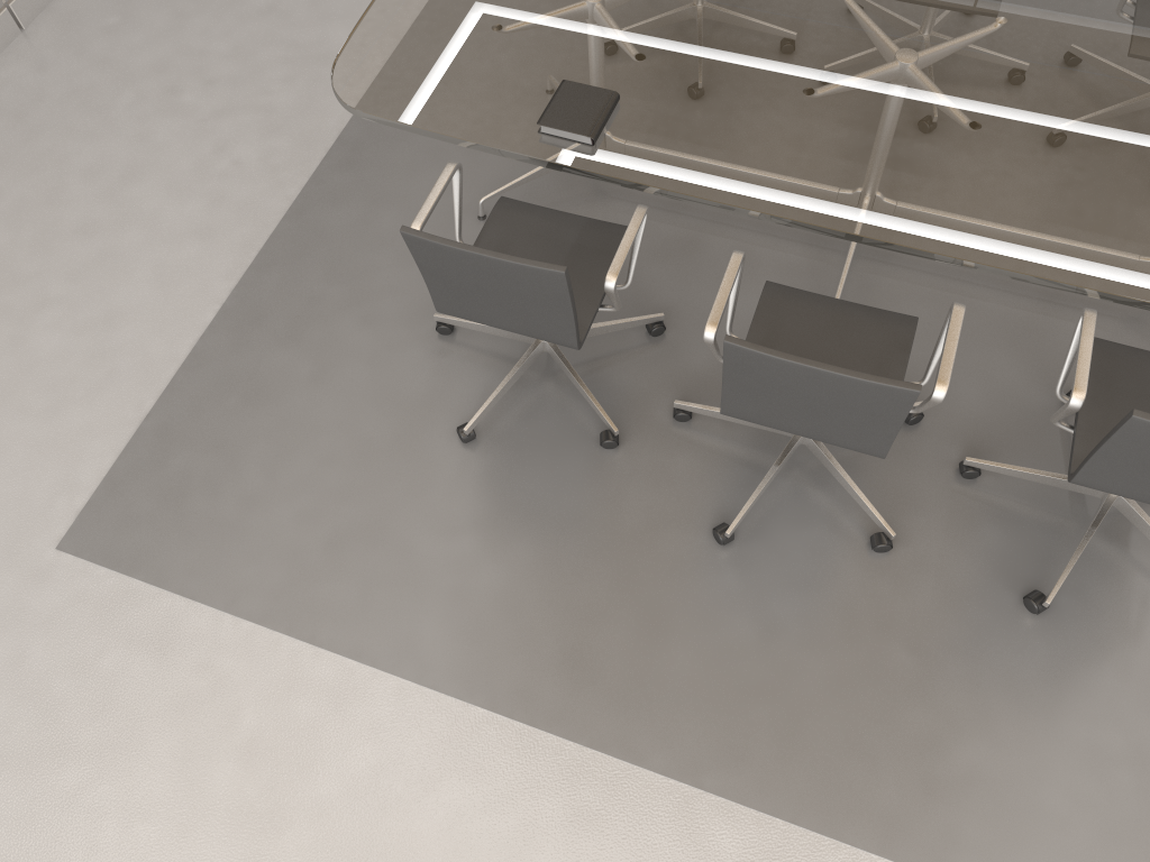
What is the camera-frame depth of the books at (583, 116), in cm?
261.9
